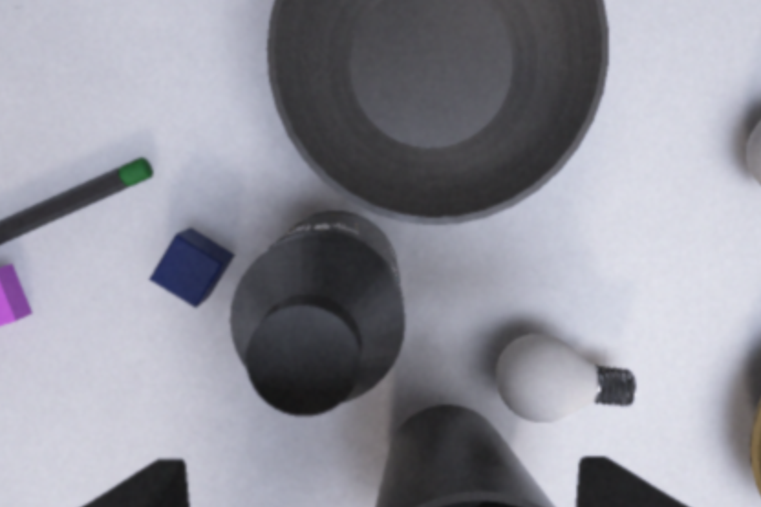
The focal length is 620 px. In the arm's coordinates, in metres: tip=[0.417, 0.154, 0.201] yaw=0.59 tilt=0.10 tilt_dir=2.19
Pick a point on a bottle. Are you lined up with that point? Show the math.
Bottle: pixel (319, 312)
Going straight down, the gripper lands at: (381, 337)
Gap right in the image ≈ -0.016 m
Gap up in the image ≈ 0.044 m
Image right, in the arm's axes = (cos(yaw), sin(yaw)) = (cos(0.59), sin(0.59)) = (0.831, 0.556)
Image up, in the arm's axes = (-sin(yaw), cos(yaw)) = (-0.556, 0.831)
Move = gap right × image right + gap up × image up = -0.016 × (0.831, 0.556) + 0.044 × (-0.556, 0.831) = (-0.038, 0.028) m
New position = tip + move = (0.417, 0.154) + (-0.038, 0.028) = (0.379, 0.182) m
Length of the move = √((-0.038)² + 0.028²) = 0.047 m
Lined up (within 0.02 m)? 0.047 ≥ 0.02, so no
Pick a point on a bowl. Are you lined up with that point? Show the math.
Bowl: pixel (438, 48)
Going straight down, the gripper lands at: (381, 337)
Gap right in the image ≈ 0.024 m
Gap up in the image ≈ 0.128 m
Image right, in the arm's axes = (cos(yaw), sin(yaw)) = (cos(0.59), sin(0.59)) = (0.831, 0.556)
Image up, in the arm's axes = (-sin(yaw), cos(yaw)) = (-0.556, 0.831)
Move = gap right × image right + gap up × image up = 0.024 × (0.831, 0.556) + 0.128 × (-0.556, 0.831) = (-0.051, 0.120) m
New position = tip + move = (0.417, 0.154) + (-0.051, 0.120) = (0.366, 0.274) m
Length of the move = √((-0.051)² + 0.120²) = 0.130 m
Lined up (within 0.02 m)? 0.130 ≥ 0.02, so no
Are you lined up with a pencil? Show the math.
Pencil: pixel (41, 215)
Going straight down, the gripper lands at: (381, 337)
Gap right in the image ≈ -0.149 m
Gap up in the image ≈ 0.059 m
Image right, in the arm's axes = (cos(yaw), sin(yaw)) = (cos(0.59), sin(0.59)) = (0.831, 0.556)
Image up, in the arm's axes = (-sin(yaw), cos(yaw)) = (-0.556, 0.831)
Move = gap right × image right + gap up × image up = -0.149 × (0.831, 0.556) + 0.059 × (-0.556, 0.831) = (-0.157, -0.034) m
New position = tip + move = (0.417, 0.154) + (-0.157, -0.034) = (0.260, 0.120) m
Length of the move = √((-0.157)² + (-0.034)²) = 0.161 m
Lined up (within 0.02 m)? 0.161 ≥ 0.02, so no
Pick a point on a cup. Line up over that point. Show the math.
Cup: pixel (454, 471)
Going straight down, the gripper lands at: (381, 337)
Gap right in the image ≈ 0.024 m
Gap up in the image ≈ -0.023 m
Image right, in the arm's axes = (cos(yaw), sin(yaw)) = (cos(0.59), sin(0.59)) = (0.831, 0.556)
Image up, in the arm's axes = (-sin(yaw), cos(yaw)) = (-0.556, 0.831)
Move = gap right × image right + gap up × image up = 0.024 × (0.831, 0.556) + (-0.023) × (-0.556, 0.831) = (0.033, -0.006) m
New position = tip + move = (0.417, 0.154) + (0.033, -0.006) = (0.450, 0.148) m
Length of the move = √(0.033² + (-0.006)²) = 0.034 m
Already lined up (within 0.02 m)? 0.034 ≥ 0.02, so no
